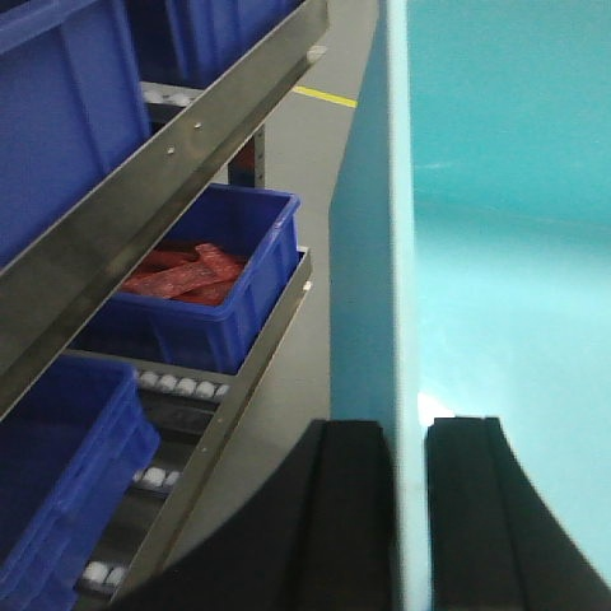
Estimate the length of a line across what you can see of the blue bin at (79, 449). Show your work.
True span ≈ 28.5 cm
Opposite edges: (79, 359), (79, 574)
Apparent span = 574 - 359 = 215 px
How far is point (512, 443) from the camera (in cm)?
23.8
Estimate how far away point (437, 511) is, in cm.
8.9
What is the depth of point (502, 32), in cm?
24.7
